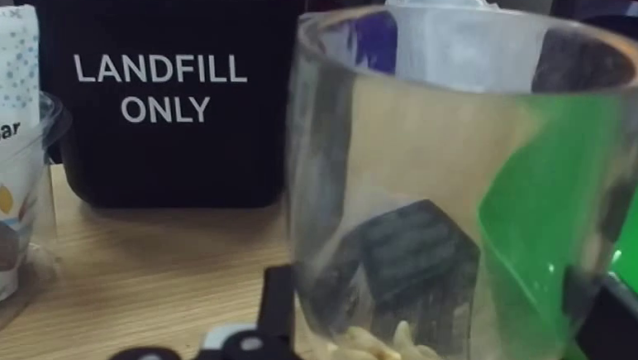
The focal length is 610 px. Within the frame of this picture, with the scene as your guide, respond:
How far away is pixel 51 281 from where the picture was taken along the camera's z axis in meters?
0.391

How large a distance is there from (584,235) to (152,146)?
0.361m

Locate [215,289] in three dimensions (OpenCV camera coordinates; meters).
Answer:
(-0.067, 0.071, 0.392)

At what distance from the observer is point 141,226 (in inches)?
17.84

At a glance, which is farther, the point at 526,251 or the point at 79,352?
the point at 79,352

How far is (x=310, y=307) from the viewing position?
138mm

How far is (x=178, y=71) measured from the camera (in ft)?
1.335

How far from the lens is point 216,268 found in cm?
41.2

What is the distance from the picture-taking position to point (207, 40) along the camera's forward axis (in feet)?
1.304

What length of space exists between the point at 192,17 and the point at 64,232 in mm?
183

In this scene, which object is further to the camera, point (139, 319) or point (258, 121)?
point (258, 121)

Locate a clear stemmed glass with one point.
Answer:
(380,145)

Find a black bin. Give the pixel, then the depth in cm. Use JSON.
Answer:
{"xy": [165, 153], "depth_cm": 43.9}

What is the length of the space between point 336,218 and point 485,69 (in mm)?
69

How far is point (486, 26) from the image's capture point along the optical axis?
0.161 metres

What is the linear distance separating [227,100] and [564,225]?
1.086ft

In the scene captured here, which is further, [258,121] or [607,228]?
[258,121]

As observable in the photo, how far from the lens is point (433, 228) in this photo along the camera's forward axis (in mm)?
114

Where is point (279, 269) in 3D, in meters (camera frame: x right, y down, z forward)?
(-0.010, 0.023, 0.153)
